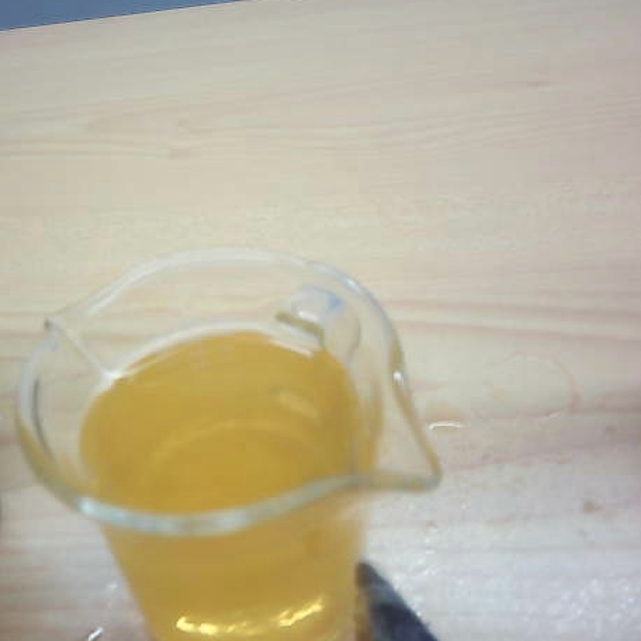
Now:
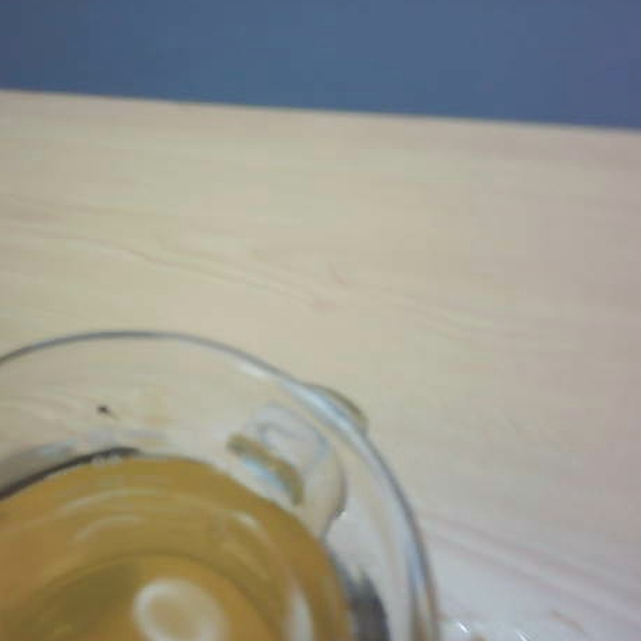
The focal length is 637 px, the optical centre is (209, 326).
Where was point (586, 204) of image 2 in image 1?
[442, 27]
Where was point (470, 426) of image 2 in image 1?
[382, 220]
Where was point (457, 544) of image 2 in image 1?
[401, 329]
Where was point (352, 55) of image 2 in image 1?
out of view
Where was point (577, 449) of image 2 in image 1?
[503, 213]
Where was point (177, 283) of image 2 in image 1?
[13, 171]
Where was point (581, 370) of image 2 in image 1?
[483, 149]
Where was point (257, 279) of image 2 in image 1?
[109, 149]
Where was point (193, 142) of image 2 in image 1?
[13, 56]
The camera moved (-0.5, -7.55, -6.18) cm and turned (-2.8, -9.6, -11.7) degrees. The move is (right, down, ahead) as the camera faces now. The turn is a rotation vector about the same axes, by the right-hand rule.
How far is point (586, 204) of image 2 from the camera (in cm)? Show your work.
Match in image 1: (442, 27)
Lens distortion: small
Corrected for the turn = (442, 27) rotated by (2.8, 9.6, 11.7) degrees = (647, 31)
Shift in y = 31 − 204 = -173 px
Pixels from centre = 31 − 326 = -295 px
Depth = (focal length × move down − pixels from centre × move ahead) ÷ shift = (637 × (-7.55) − (-295) × (-6.18)) ÷ (-173) = (-4809.35 − 1823.1) ÷ (-173) = -6632.45 ÷ (-173) = 38.3 cm
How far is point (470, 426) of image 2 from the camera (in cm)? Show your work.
Match in image 1: (382, 220)
Lens distortion: small
Corrected for the turn = (382, 220) rotated by (2.8, 9.6, 11.7) degrees = (528, 231)
Shift in y = 231 − 426 = -195 px
Pixels from centre = 231 − 326 = -95 px
Depth = (focal length × move down − pixels from centre × move ahead) ÷ shift = (637 × (-7.55) − (-95) × (-6.18)) ÷ (-195) = (-4809.35 − 587.1) ÷ (-195) = -5396.45 ÷ (-195) = 27.7 cm
